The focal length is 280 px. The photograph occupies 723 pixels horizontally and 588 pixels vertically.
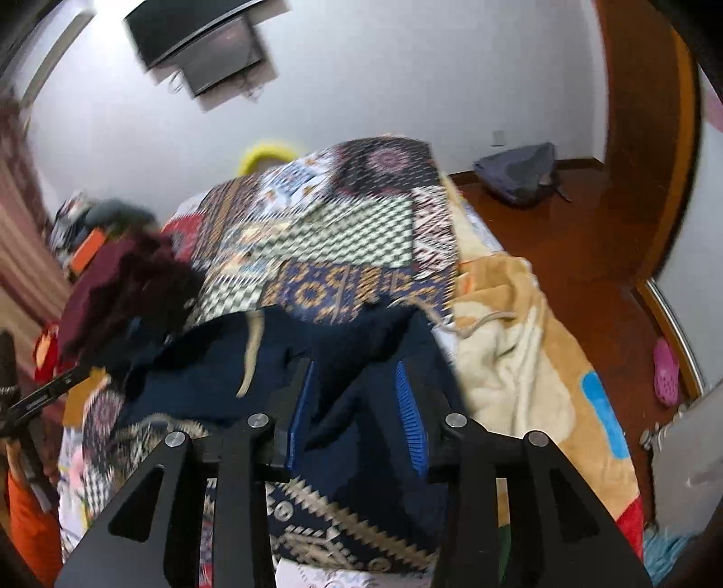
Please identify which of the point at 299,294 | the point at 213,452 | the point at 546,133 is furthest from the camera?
the point at 546,133

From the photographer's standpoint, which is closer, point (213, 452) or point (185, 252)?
point (213, 452)

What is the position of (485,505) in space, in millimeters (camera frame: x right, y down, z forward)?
(30, 46, 44)

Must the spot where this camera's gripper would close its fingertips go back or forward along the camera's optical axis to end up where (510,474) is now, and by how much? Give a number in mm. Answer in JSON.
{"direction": "back", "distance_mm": 68}

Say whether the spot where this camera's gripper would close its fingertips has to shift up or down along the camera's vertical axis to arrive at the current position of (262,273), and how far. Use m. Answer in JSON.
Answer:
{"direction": "up", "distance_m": 0.077}

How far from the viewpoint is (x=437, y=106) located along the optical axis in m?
1.077

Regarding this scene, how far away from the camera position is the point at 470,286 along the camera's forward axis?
0.294 metres

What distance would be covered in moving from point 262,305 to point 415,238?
0.266 metres

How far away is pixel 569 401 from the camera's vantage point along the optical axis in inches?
7.06

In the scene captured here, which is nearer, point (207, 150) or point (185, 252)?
point (185, 252)

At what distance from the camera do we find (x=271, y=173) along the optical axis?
2.155 feet

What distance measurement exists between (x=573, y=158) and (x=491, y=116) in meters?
0.712

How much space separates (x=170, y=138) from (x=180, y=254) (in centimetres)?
105.2

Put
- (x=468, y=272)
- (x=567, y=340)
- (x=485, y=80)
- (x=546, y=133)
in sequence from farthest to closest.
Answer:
(x=546, y=133), (x=485, y=80), (x=468, y=272), (x=567, y=340)

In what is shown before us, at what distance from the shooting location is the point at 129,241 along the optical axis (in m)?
0.295

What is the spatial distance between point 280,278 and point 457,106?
1.303 meters

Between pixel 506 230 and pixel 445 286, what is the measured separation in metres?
0.999

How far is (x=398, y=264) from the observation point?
16.34 inches

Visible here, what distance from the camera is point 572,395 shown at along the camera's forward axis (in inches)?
7.17

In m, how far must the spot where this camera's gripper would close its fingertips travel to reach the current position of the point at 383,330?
0.106

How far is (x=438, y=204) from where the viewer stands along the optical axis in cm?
49.2

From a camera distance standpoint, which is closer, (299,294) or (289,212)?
(299,294)

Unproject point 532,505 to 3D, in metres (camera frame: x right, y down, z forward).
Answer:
(0.044, 0.050, 0.043)

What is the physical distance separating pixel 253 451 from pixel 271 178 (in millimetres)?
697

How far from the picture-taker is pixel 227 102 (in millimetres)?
990

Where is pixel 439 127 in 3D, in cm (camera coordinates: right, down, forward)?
(43.5, -87.0, 116.1)

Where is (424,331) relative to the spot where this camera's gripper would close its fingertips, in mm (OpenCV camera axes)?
(59, -10, 101)
